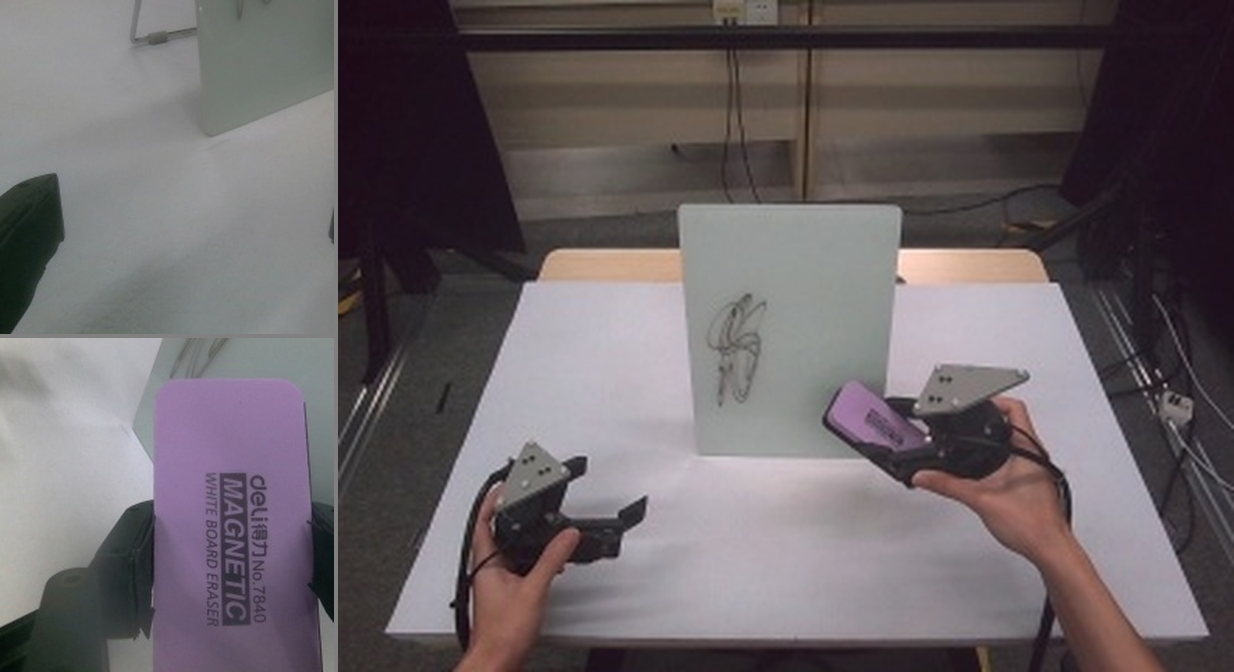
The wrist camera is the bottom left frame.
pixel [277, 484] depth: 3 inches
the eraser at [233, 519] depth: 3 inches
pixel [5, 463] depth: 11 inches
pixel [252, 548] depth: 3 inches
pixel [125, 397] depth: 13 inches
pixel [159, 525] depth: 3 inches
